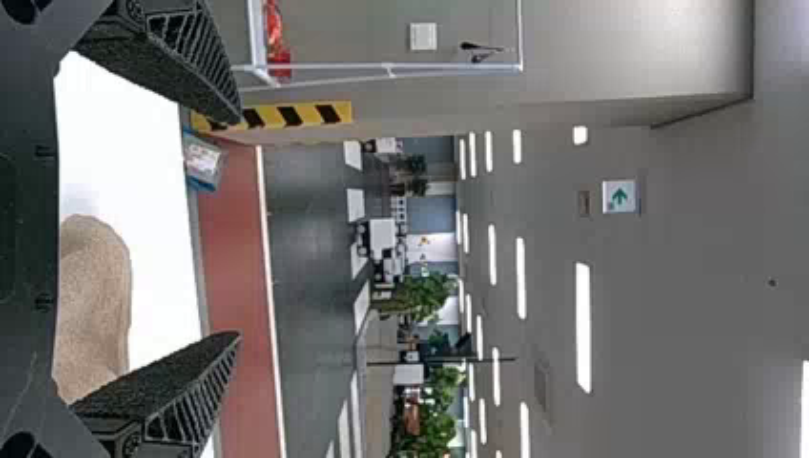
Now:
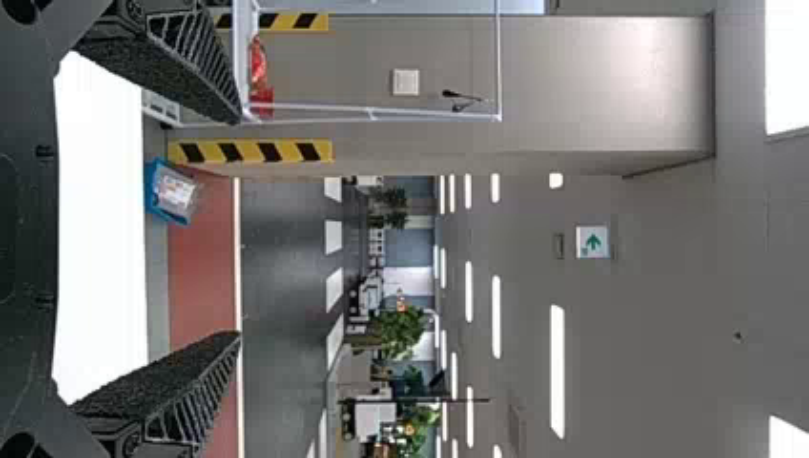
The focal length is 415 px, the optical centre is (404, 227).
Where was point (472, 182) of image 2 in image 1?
[492, 143]
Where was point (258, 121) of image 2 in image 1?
[276, 84]
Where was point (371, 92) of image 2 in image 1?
[387, 49]
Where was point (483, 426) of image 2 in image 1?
[509, 385]
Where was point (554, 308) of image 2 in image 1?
[579, 266]
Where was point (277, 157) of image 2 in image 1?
[298, 121]
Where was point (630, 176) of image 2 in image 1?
[660, 126]
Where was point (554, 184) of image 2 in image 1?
[578, 139]
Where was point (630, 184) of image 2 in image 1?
[660, 134]
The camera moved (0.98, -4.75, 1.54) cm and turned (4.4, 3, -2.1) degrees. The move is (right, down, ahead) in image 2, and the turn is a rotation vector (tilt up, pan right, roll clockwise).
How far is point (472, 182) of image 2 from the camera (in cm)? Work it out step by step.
In image 1: (492, 143)
Lens distortion: small
Without the rotation = (492, 143) rotated by (-4.4, -3, 2.1) degrees = (471, 179)
Shift in y = 179 - 182 = -3 px, too small to triangulate
Estimated depth ≈ 819.2 cm
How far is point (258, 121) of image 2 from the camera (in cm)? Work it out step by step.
In image 1: (276, 84)
Lens distortion: small
Without the rotation = (276, 84) rotated by (-4.4, -3, 2.1) degrees = (260, 112)
Shift in y = 112 - 121 = -9 px, too small to triangulate
Estimated depth ≈ 189.5 cm
